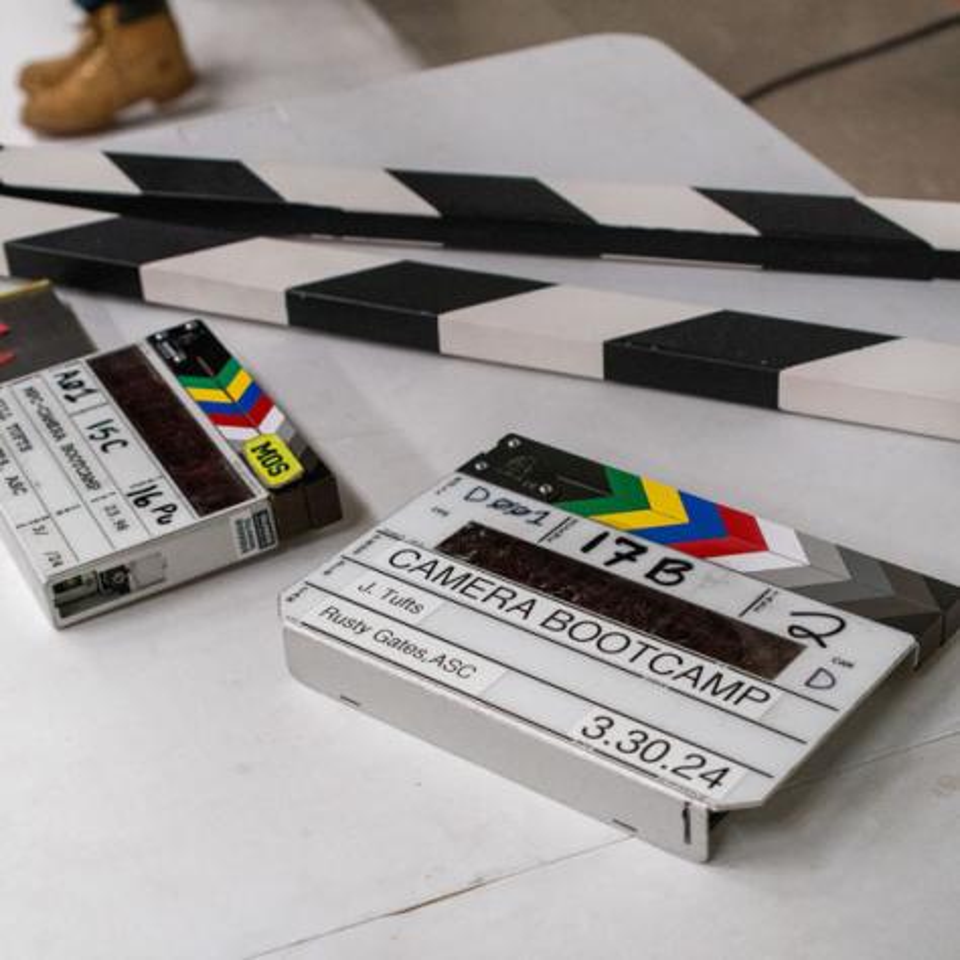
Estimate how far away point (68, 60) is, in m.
2.964
